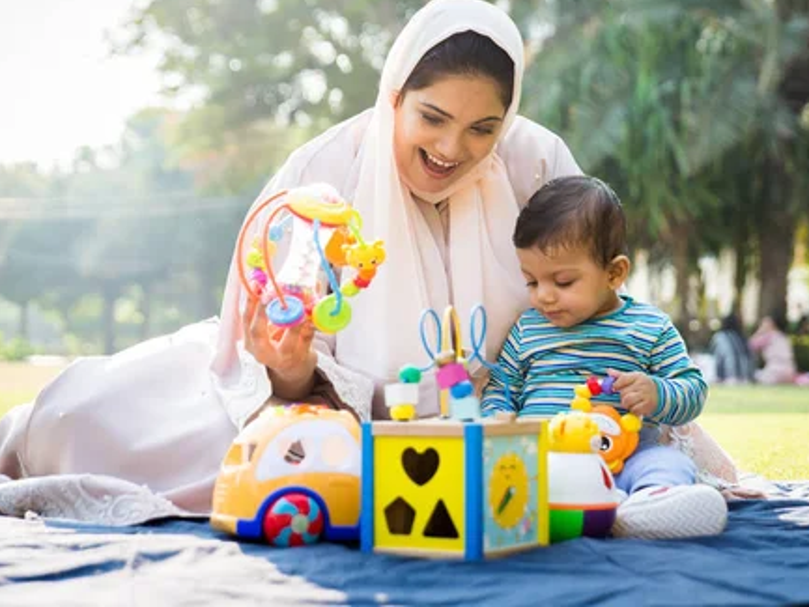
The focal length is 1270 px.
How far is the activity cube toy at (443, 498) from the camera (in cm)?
252.9
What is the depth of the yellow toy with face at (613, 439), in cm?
314.1
